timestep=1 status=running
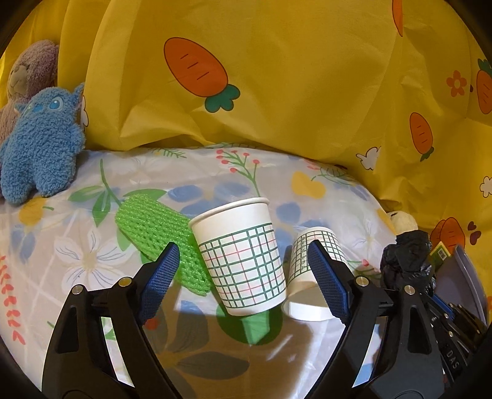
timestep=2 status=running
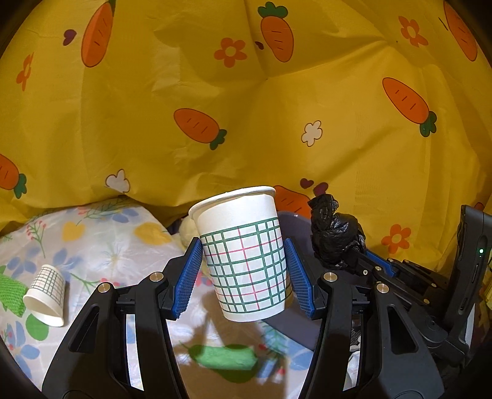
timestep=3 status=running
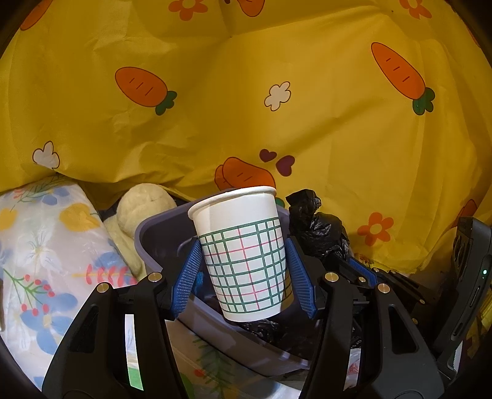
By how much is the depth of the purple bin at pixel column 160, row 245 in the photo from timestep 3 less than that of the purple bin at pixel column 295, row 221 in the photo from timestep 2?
19.5 centimetres

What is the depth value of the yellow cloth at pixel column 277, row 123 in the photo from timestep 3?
35.2 centimetres

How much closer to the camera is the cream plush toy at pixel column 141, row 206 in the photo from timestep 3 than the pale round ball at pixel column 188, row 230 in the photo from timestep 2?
10.3 centimetres

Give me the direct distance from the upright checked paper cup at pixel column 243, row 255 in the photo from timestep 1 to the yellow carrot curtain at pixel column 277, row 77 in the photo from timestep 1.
26.4 centimetres

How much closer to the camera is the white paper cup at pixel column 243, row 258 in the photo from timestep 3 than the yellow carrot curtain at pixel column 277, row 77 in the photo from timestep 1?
15.2 centimetres

